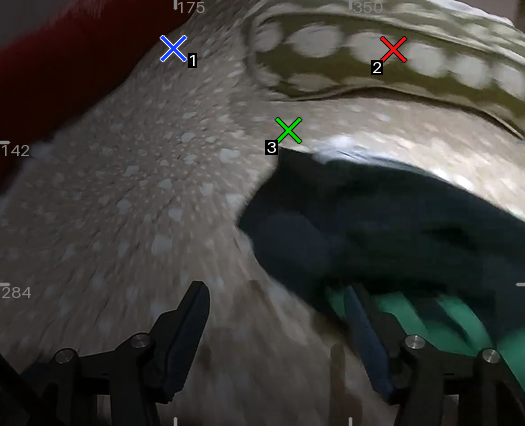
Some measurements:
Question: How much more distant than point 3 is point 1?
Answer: 0.119 m.

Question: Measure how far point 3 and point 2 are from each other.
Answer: 0.122 m.

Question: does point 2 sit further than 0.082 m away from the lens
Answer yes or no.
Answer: Yes.

